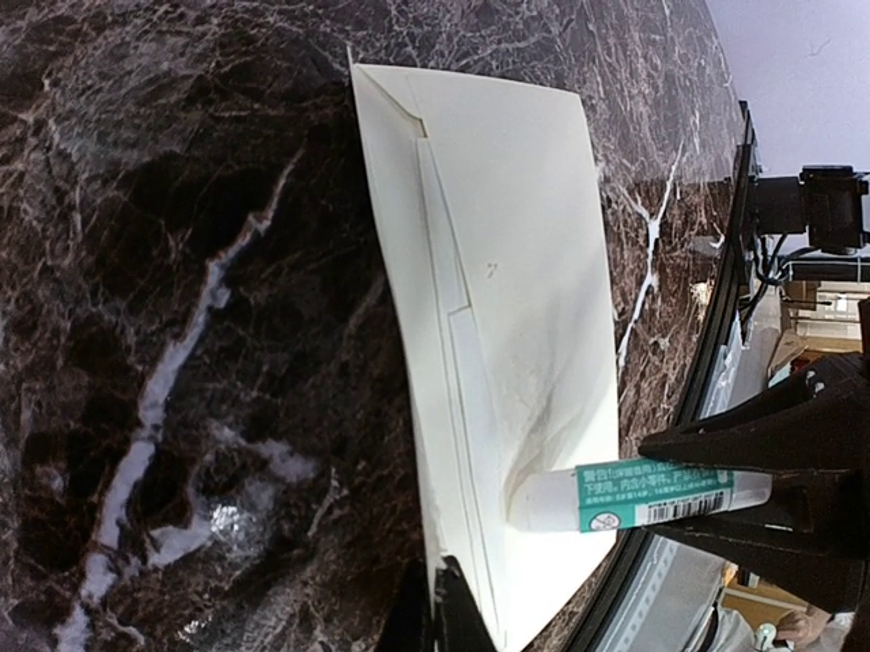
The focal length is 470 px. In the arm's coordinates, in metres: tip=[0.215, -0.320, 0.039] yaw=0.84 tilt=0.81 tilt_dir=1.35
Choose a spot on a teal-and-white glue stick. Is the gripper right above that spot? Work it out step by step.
Teal-and-white glue stick: at (620, 495)
Going straight down, the gripper lands at: (366, 535)
Error right in the picture ≈ 0.066 m
Error up in the picture ≈ 0.000 m
Picture right, in the arm's axes = (cos(yaw), sin(yaw)) = (cos(0.84), sin(0.84)) = (0.667, 0.745)
Picture up, in the arm's axes = (-sin(yaw), cos(yaw)) = (-0.745, 0.667)
Move = error right * picture right + error up * picture up = 0.066 * (0.667, 0.745) + 0.000 * (-0.745, 0.667) = (0.044, 0.049) m
Target = tip + move = (0.215, -0.320) + (0.044, 0.049) = (0.259, -0.271) m
Length of the move = sqrt(0.044^2 + 0.049^2) = 0.066 m
Lined up (within 0.02 m)? 0.066 >= 0.02, so no
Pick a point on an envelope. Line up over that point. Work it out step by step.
Envelope: at (481, 173)
Going straight down, the gripper lands at: (366, 535)
Error right in the picture ≈ 0.042 m
Error up in the picture ≈ 0.097 m
Picture right, in the arm's axes = (cos(yaw), sin(yaw)) = (cos(0.84), sin(0.84)) = (0.667, 0.745)
Picture up, in the arm's axes = (-sin(yaw), cos(yaw)) = (-0.745, 0.667)
Move = error right * picture right + error up * picture up = 0.042 * (0.667, 0.745) + 0.097 * (-0.745, 0.667) = (-0.044, 0.096) m
Target = tip + move = (0.215, -0.320) + (-0.044, 0.096) = (0.171, -0.224) m
Length of the move = sqrt((-0.044)^2 + 0.096^2) = 0.106 m
Lined up to begin with (within 0.02 m)? 0.106 >= 0.02, so no
